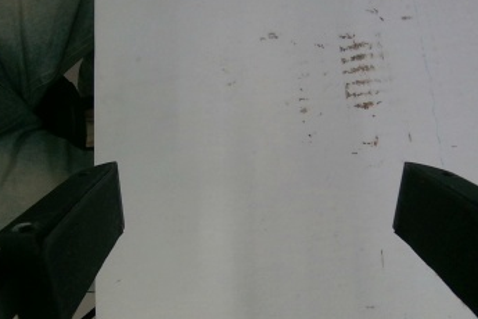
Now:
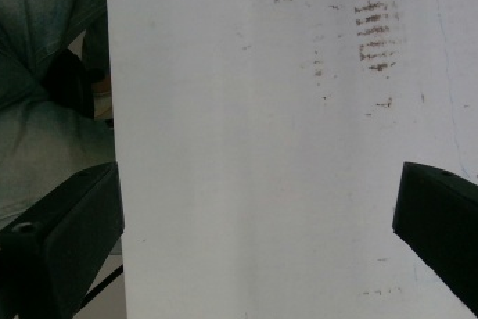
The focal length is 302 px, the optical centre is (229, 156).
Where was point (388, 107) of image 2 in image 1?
[375, 146]
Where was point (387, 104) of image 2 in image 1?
[373, 143]
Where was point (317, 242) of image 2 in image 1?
[303, 285]
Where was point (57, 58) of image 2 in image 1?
[51, 88]
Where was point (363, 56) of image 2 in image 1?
[349, 94]
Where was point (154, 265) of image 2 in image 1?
[131, 308]
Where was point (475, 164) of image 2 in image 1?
hidden
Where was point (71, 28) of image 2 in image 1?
[66, 58]
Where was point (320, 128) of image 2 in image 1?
[306, 166]
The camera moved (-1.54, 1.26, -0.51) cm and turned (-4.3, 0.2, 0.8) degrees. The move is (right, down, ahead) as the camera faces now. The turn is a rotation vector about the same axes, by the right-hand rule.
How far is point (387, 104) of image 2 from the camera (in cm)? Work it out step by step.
In image 1: (373, 143)
Lens distortion: small
With the camera's turn undone = (373, 143) rotated by (4.3, -0.2, -0.8) degrees = (372, 118)
Shift in x = 372 − 387 = -15 px
Pixels from centre = 372 − 229 = 143 px
Depth = (focal length × move right − pixels from centre × move ahead) ÷ shift = (302 × (-1.54) − 143 × (-0.51)) ÷ (-15) = (-465.08 − (-72.93)) ÷ (-15) = -392.15 ÷ (-15) = 26.1 cm
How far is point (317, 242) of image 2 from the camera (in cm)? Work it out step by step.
In image 1: (303, 285)
Lens distortion: small
With the camera's turn undone = (303, 285) rotated by (4.3, -0.2, -0.8) degrees = (301, 258)
Shift in x = 301 − 317 = -16 px
Pixels from centre = 301 − 229 = 72 px
Depth = (focal length × move right − pixels from centre × move ahead) ÷ shift = (302 × (-1.54) − 72 × (-0.51)) ÷ (-16) = (-465.08 − (-36.72)) ÷ (-16) = -428.36 ÷ (-16) = 26.8 cm
